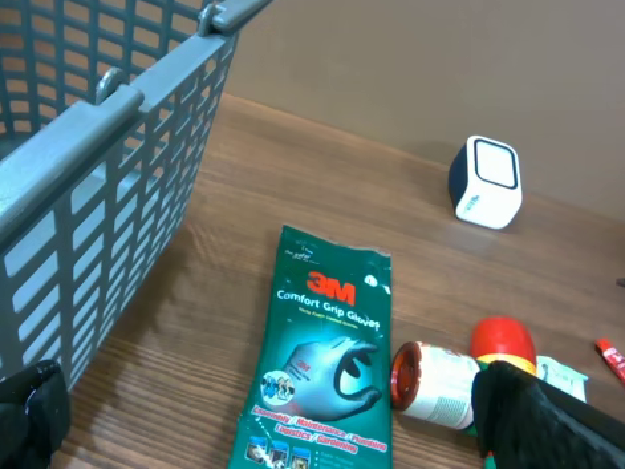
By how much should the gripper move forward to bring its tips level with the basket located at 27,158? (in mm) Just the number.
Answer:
40
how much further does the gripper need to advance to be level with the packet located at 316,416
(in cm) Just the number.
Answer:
18.3
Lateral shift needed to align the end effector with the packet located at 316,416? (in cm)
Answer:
right: 3.2
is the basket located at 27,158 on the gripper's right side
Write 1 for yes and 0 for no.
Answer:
0
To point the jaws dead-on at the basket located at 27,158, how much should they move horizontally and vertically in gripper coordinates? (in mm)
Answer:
left: 66, up: 39
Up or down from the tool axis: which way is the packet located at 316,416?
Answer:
down
